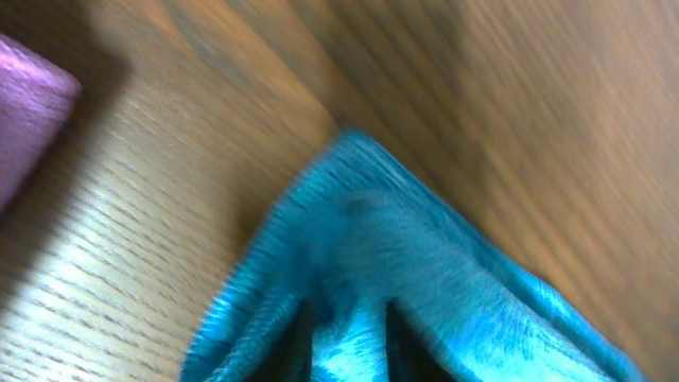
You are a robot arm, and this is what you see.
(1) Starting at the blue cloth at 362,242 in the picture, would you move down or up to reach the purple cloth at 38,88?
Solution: up
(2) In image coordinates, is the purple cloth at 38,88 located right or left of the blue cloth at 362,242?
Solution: left
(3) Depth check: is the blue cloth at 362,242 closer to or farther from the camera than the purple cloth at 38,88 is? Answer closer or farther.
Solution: farther
